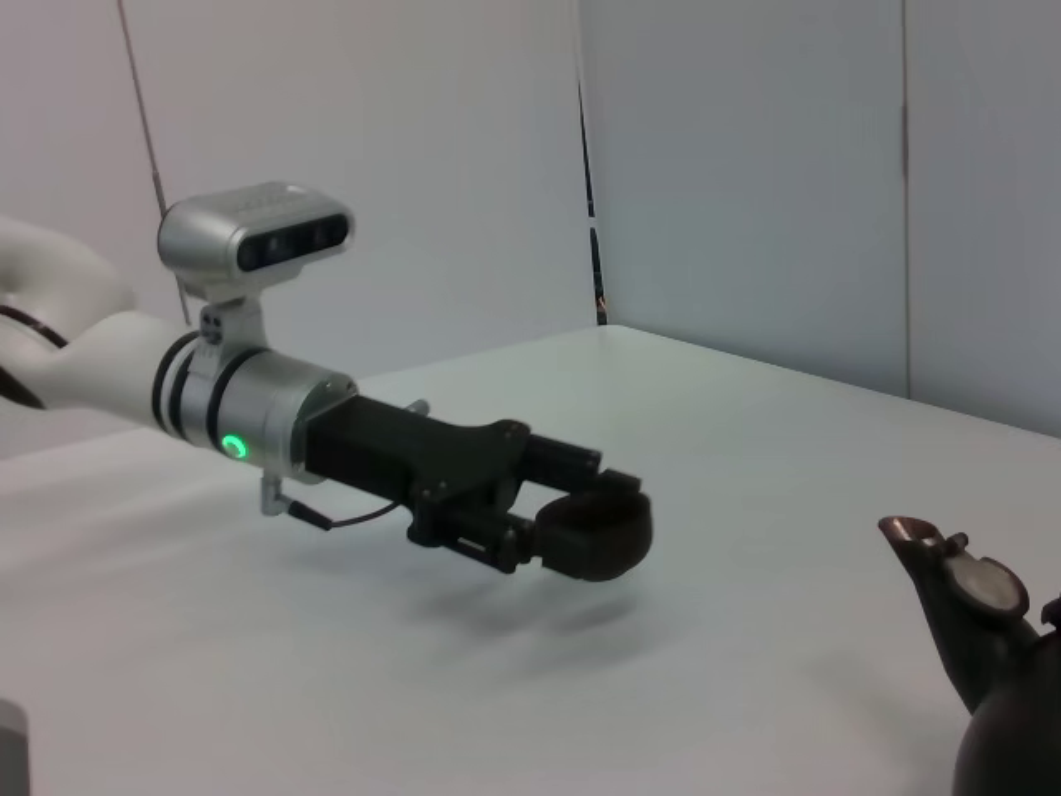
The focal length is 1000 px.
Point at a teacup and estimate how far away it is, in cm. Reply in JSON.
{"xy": [594, 534], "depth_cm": 42.1}
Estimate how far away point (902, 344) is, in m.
0.724
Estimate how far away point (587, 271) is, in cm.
103.1
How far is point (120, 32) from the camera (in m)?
0.776
